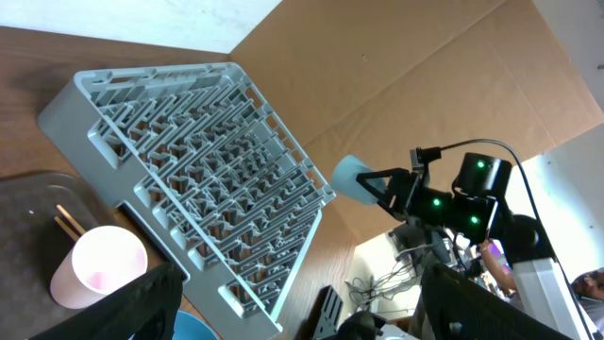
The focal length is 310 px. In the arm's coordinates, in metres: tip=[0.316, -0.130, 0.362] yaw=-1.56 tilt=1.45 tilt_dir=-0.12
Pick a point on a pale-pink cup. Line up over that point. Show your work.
Pale-pink cup: pixel (104, 263)
Spot straight below the gripper: below the image
Offset right in the image: about 0.005 m
Offset up in the image: about 0.152 m
Image right, in the arm's axes = (cos(yaw), sin(yaw)) = (cos(-1.56), sin(-1.56)) = (0.011, -1.000)
Image up, in the arm's axes = (-sin(yaw), cos(yaw)) = (1.000, 0.011)
Move = offset right * image right + offset up * image up = 0.005 * (0.011, -1.000) + 0.152 * (1.000, 0.011) = (0.152, -0.003) m
Goal = tip + move = (0.316, -0.130) + (0.152, -0.003) = (0.468, -0.133) m
Length of the move = sqrt(0.152^2 + (-0.003)^2) = 0.152 m
Lined up already (within 0.02 m)? 0.152 >= 0.02, so no
